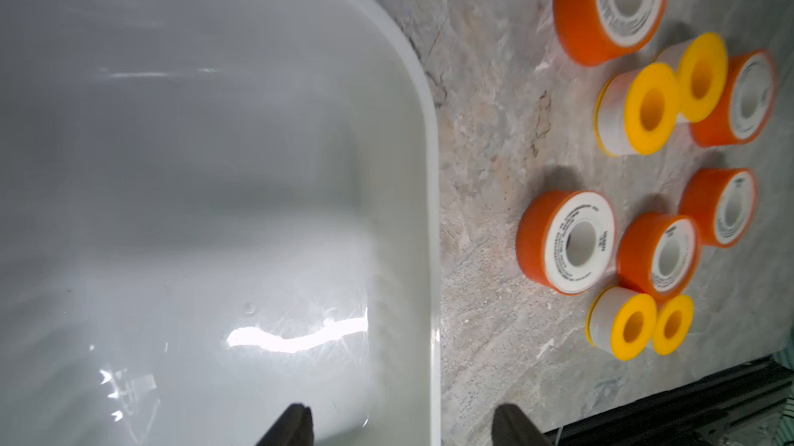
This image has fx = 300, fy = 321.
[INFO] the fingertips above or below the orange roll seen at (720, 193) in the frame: below
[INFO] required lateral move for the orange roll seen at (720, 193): right
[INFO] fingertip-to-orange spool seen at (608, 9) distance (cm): 23.6
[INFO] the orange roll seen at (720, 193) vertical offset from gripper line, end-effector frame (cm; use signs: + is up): 0.8
